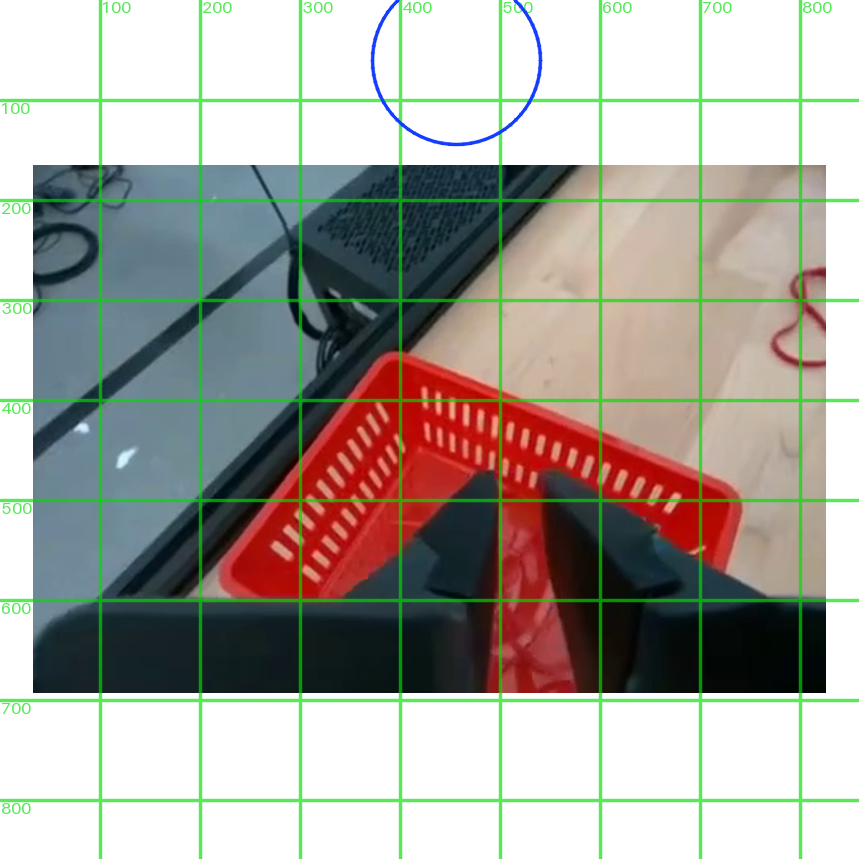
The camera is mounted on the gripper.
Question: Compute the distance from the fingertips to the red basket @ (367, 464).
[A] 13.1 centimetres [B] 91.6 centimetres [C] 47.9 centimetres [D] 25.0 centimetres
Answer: A

